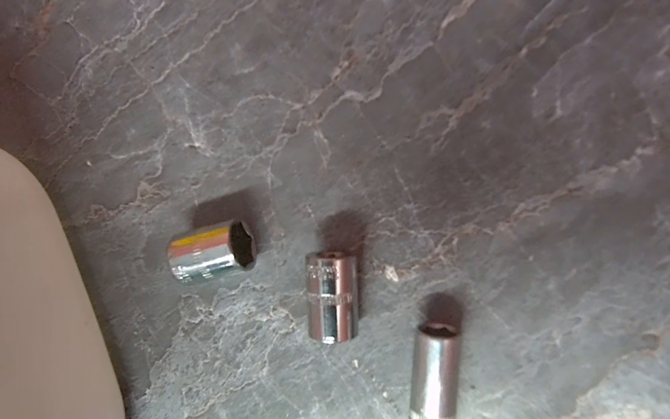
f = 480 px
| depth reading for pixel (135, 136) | 18.3 cm. |
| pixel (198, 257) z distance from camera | 16.0 cm. |
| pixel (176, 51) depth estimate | 17.6 cm. |
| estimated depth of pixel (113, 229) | 18.9 cm. |
